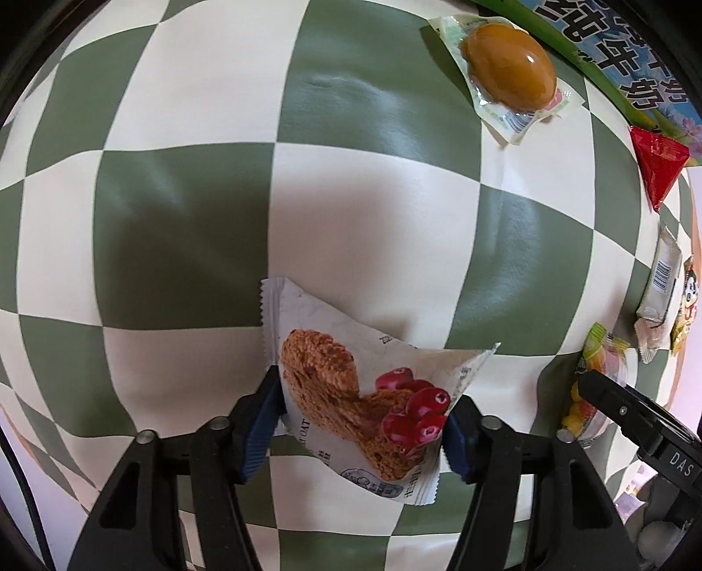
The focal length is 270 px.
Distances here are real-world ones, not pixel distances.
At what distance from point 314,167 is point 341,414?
0.097 metres

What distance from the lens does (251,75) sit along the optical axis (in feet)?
0.285

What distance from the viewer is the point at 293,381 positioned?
3.74 inches

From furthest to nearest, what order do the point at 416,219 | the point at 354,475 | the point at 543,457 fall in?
the point at 416,219 > the point at 354,475 > the point at 543,457

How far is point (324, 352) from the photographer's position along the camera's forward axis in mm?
93

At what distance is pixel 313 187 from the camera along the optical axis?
10.6cm

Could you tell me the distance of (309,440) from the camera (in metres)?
0.092

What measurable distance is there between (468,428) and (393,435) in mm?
24

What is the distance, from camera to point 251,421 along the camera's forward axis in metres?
0.077

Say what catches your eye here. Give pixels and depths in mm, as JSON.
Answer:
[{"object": "oat cookie packet", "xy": [363, 395], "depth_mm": 83}]

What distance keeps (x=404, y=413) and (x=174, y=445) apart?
0.243 feet

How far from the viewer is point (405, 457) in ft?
0.249

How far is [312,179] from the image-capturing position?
0.105 m

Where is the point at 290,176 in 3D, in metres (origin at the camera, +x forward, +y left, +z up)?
(0.104, 0.026, 0.051)

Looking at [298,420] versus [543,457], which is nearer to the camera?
[543,457]

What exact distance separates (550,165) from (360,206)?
0.404 ft

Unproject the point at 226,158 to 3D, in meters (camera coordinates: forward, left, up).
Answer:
(0.096, 0.053, 0.060)

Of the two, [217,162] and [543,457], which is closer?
[543,457]
